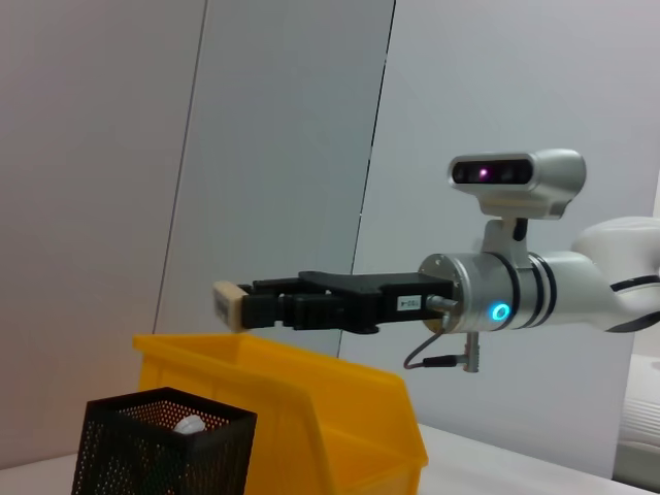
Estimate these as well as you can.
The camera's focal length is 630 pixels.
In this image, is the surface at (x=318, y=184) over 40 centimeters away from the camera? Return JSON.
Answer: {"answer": true}
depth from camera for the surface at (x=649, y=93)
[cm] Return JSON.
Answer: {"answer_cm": 84.1}
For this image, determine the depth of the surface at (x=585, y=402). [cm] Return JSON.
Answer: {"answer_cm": 83.8}
